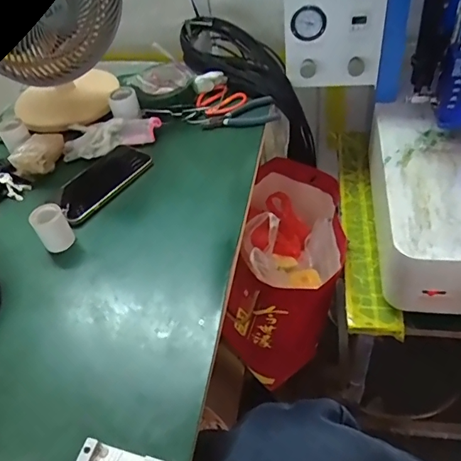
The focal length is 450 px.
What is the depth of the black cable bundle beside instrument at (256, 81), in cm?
84.2
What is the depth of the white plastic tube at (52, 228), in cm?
57.8
